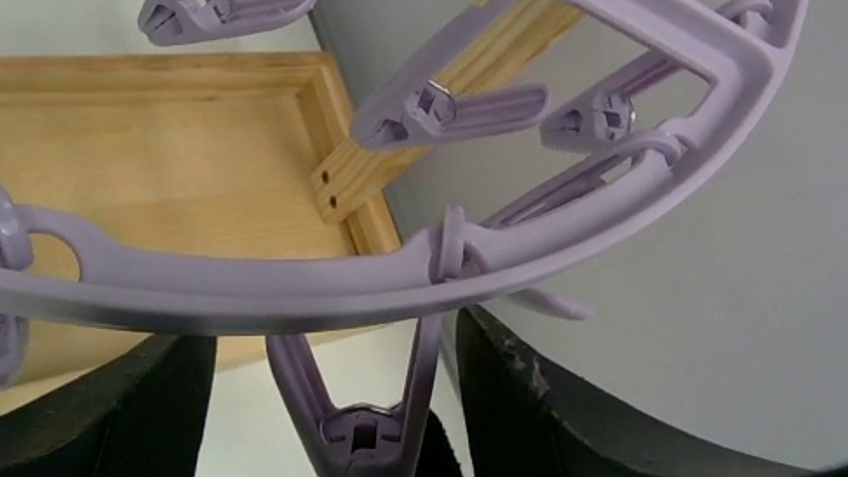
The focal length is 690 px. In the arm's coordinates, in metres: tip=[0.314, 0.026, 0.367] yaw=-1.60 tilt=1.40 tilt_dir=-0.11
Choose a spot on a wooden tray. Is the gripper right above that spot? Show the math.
Wooden tray: at (185, 152)
Going straight down, the gripper lands at: (332, 310)
Error right in the image ≈ 0.020 m, ignoring height (the point only appears left of the landing spot because of the viewpoint)
Error up in the image ≈ 0.256 m
Image right, in the arm's axes = (cos(yaw), sin(yaw)) = (cos(-1.60), sin(-1.60)) = (-0.029, -1.000)
Image up, in the arm's axes = (-sin(yaw), cos(yaw)) = (1.000, -0.029)
Move = error right × image right + error up × image up = 0.020 × (-0.029, -1.000) + 0.256 × (1.000, -0.029) = (0.255, -0.027) m
New position = tip + move = (0.314, 0.026) + (0.255, -0.027) = (0.569, -0.001) m
Length of the move = √(0.255² + (-0.027)²) = 0.256 m
Lined up (within 0.02 m)? 0.256 ≥ 0.02, so no
